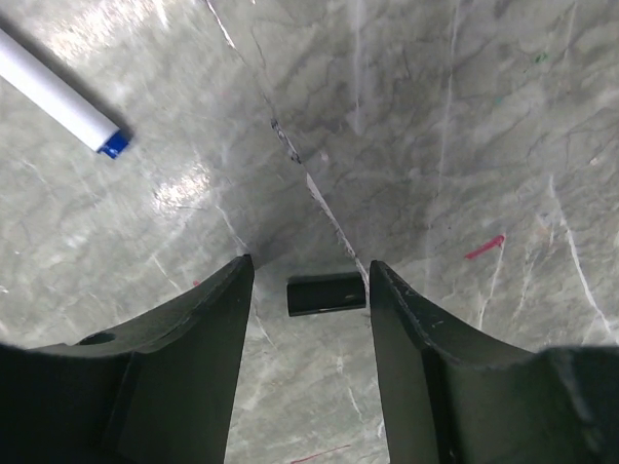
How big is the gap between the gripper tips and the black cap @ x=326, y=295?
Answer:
The straight-line distance between the gripper tips and the black cap @ x=326, y=295 is 1.6 centimetres.
